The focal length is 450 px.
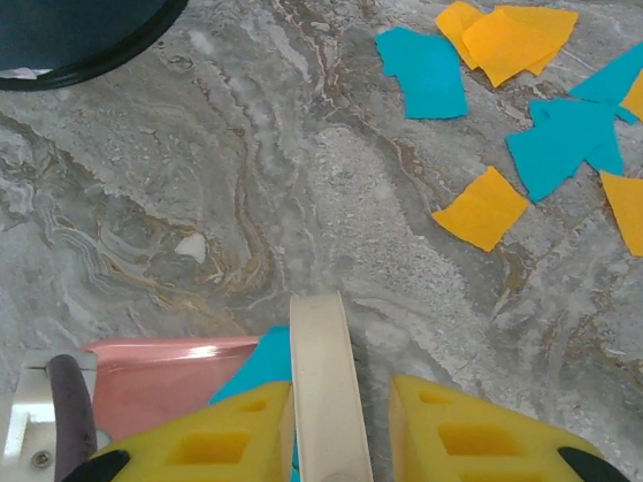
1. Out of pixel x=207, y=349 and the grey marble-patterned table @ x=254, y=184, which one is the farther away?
The grey marble-patterned table @ x=254, y=184.
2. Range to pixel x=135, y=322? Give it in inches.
10.8 inches.
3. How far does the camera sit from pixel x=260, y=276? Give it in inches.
10.9 inches.
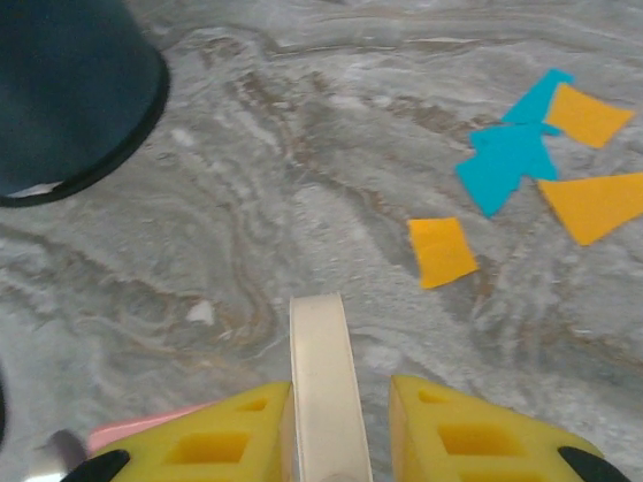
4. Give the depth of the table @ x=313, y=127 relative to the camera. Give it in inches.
15.5 inches.
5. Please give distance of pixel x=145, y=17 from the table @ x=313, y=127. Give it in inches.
11.5 inches.
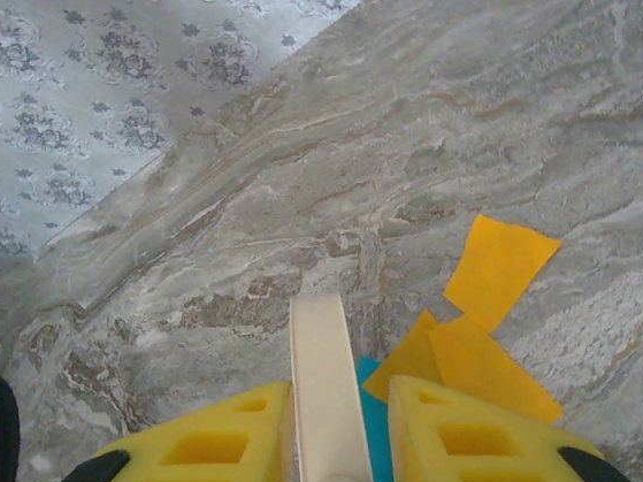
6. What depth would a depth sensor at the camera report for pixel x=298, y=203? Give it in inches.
14.0 inches.
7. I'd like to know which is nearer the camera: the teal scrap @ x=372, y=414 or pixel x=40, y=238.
The teal scrap @ x=372, y=414.
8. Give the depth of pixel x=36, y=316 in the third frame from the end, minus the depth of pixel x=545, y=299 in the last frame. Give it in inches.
1.8 inches.
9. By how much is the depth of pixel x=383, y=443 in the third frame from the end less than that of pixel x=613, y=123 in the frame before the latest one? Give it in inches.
4.0 inches.
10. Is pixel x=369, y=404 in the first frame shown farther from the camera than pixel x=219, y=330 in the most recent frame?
No.
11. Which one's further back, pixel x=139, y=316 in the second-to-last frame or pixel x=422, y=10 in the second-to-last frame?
Pixel x=422, y=10 in the second-to-last frame.
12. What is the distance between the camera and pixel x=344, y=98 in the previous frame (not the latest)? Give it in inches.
15.9 inches.
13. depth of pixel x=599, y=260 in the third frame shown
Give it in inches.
9.1 inches.
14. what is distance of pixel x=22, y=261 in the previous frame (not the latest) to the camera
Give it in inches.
15.2 inches.
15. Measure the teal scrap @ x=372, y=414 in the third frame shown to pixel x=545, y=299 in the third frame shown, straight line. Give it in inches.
4.6 inches.
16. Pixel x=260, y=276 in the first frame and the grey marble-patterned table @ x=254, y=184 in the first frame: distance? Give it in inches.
2.6 inches.
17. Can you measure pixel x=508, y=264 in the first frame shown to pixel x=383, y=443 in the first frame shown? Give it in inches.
4.9 inches.
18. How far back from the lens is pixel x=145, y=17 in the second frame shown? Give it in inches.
20.9 inches.
